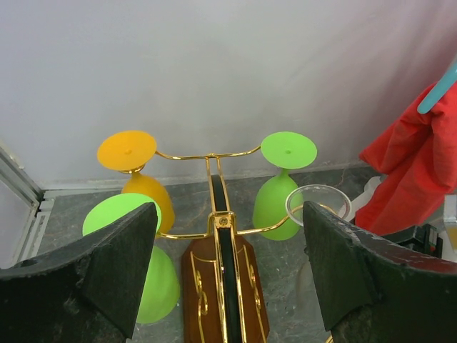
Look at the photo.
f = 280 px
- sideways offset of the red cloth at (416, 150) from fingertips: 250 millimetres to the right
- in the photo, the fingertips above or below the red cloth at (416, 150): below
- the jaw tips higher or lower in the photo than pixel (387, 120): lower
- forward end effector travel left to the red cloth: 175 millimetres
